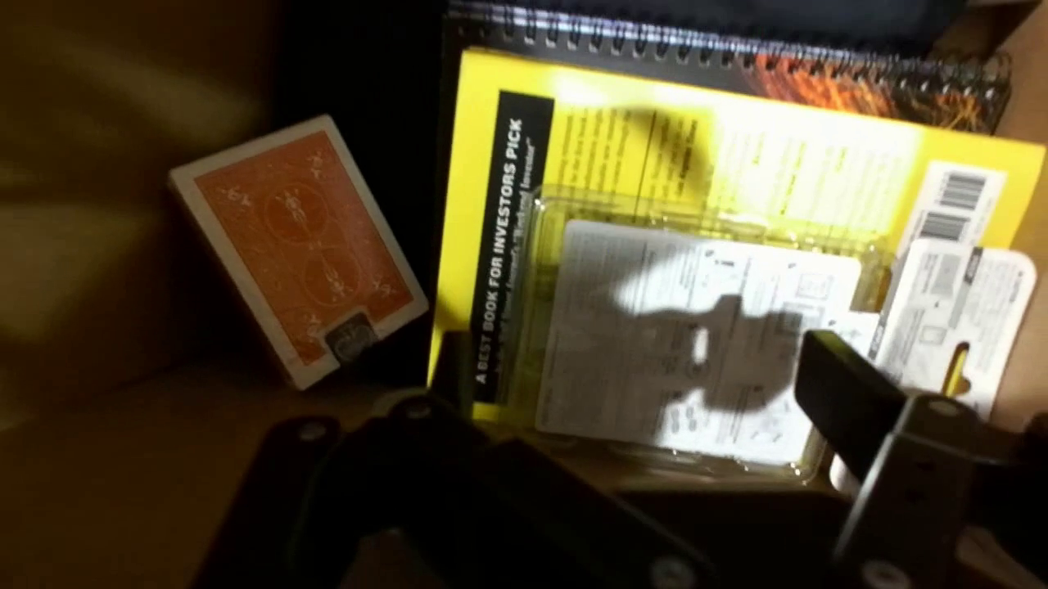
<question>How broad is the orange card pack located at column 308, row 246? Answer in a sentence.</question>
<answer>The width of the orange card pack located at column 308, row 246 is 6.8 centimeters.</answer>
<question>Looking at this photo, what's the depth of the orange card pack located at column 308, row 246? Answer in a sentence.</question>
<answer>The camera is separated from the orange card pack located at column 308, row 246 by 25.1 centimeters.</answer>
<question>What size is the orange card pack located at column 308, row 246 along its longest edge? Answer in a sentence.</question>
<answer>The estimated length of the orange card pack located at column 308, row 246 is 9.7 centimeters.</answer>
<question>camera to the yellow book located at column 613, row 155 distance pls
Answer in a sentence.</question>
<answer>The yellow book located at column 613, row 155 sits 22.6 centimeters from the camera.</answer>
